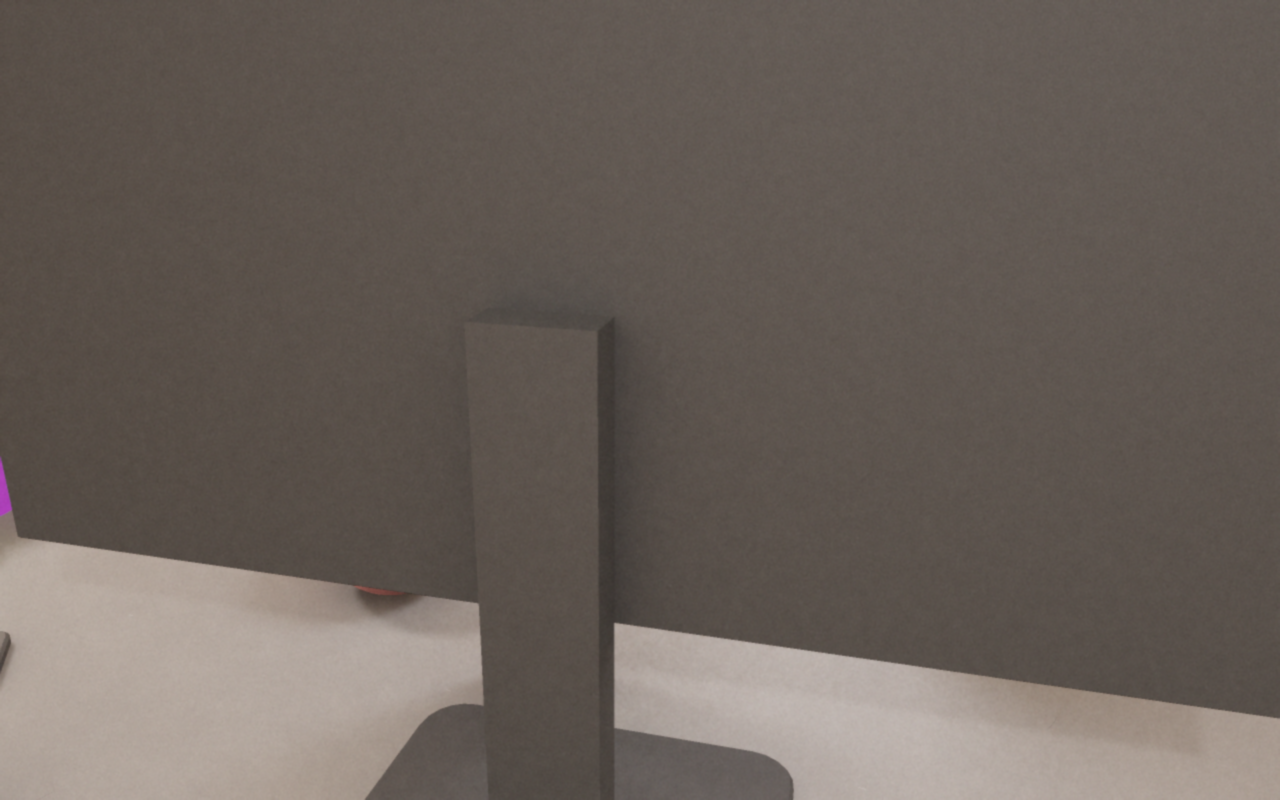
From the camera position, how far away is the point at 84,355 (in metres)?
0.47

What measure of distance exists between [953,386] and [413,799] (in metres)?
0.35

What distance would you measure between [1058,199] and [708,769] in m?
0.35

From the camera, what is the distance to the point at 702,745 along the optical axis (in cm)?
55.4

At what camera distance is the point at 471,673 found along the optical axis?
63.5cm

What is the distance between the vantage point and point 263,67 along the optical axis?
15.77 inches

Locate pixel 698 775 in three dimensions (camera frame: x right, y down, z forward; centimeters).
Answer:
(3.2, 20.6, 53.0)

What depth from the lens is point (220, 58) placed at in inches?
15.91

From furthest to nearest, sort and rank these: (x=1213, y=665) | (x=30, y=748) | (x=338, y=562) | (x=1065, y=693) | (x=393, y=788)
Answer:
(x=1065, y=693) > (x=30, y=748) > (x=393, y=788) > (x=338, y=562) > (x=1213, y=665)

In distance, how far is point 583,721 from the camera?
16.98 inches

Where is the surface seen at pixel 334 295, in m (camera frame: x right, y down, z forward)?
(-0.134, -0.046, 0.426)

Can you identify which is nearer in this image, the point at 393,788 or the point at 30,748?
the point at 393,788

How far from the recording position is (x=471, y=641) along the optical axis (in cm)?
67.1

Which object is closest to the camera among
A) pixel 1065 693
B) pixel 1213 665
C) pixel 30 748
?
pixel 1213 665

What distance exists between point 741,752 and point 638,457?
0.750 feet

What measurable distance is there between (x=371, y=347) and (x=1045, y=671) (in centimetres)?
31.8

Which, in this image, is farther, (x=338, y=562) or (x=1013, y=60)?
(x=338, y=562)

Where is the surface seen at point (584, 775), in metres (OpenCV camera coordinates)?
(-0.025, 0.171, 0.441)

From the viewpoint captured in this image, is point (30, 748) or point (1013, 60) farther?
point (30, 748)

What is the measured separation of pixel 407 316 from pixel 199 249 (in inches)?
4.06

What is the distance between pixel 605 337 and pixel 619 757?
0.28 meters

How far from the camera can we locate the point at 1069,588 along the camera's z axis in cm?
38.5

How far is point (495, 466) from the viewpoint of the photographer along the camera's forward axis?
1.318ft
